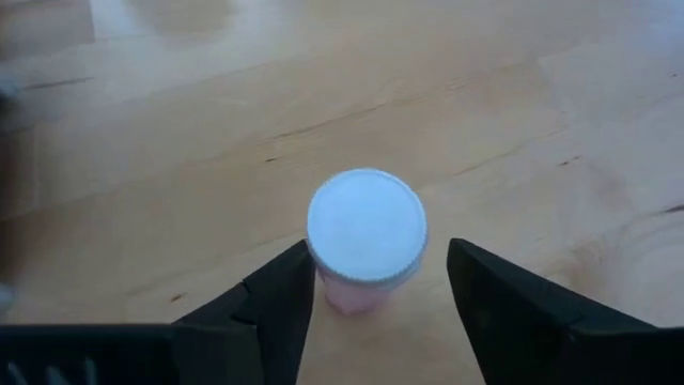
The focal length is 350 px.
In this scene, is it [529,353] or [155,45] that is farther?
[155,45]

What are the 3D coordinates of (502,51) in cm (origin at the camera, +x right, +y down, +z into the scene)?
(8.7, -8.0, 19.0)

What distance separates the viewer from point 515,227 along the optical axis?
14.2 cm

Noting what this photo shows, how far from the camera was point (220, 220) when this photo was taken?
0.458ft

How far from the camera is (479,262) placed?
0.084m

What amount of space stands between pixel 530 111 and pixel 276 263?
0.151m

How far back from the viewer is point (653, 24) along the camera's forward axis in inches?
8.09

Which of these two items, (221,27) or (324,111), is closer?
(324,111)

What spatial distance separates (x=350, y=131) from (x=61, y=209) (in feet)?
0.412

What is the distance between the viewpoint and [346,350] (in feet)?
0.393

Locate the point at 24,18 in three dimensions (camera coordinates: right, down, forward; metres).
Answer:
(-0.177, -0.098, 0.190)

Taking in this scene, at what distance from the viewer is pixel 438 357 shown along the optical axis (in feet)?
0.391

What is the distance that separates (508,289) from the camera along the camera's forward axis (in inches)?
2.78

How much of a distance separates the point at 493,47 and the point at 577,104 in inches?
2.11

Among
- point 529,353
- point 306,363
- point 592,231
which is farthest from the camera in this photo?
point 592,231

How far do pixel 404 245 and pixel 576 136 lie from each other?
141 mm

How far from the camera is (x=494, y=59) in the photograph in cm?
18.7

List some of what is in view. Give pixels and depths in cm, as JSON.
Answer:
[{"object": "cap", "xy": [367, 222], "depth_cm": 7.4}]
